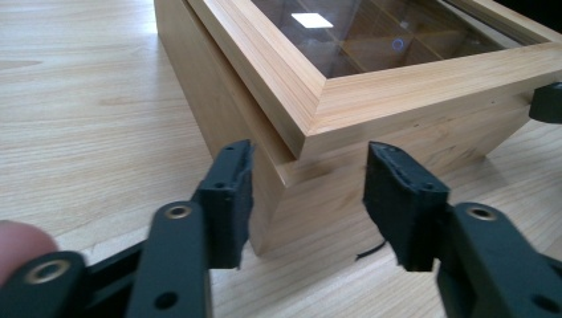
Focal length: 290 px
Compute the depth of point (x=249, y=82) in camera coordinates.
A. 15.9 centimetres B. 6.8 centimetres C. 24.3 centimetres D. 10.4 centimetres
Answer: D. 10.4 centimetres
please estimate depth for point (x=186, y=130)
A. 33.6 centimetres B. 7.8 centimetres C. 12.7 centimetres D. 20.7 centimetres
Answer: D. 20.7 centimetres
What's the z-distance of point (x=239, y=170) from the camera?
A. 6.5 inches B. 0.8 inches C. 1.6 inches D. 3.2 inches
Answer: D. 3.2 inches
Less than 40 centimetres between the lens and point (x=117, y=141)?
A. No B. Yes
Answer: B. Yes
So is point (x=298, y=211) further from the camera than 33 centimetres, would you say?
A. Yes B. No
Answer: B. No
